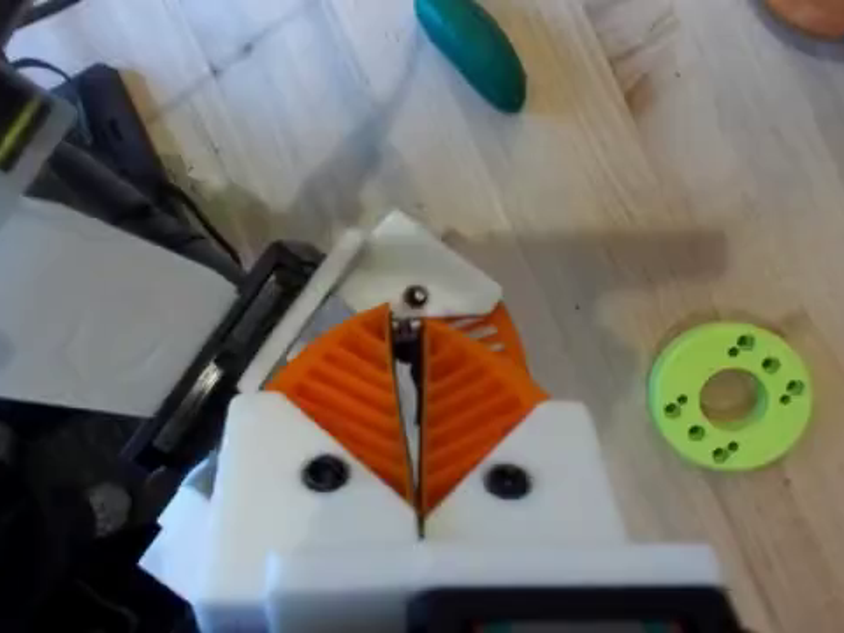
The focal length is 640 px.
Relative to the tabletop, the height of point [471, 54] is 0.9 inches.
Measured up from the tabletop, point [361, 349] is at 10.6 inches.
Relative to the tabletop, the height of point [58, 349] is 9.7 inches.
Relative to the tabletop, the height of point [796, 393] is 0.6 inches.
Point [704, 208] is 0.0 inches above the tabletop.
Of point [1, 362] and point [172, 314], point [1, 362] is higher.
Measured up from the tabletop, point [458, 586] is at 13.0 inches.
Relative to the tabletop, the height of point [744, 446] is 0.8 inches.
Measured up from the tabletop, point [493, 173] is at 0.0 inches.
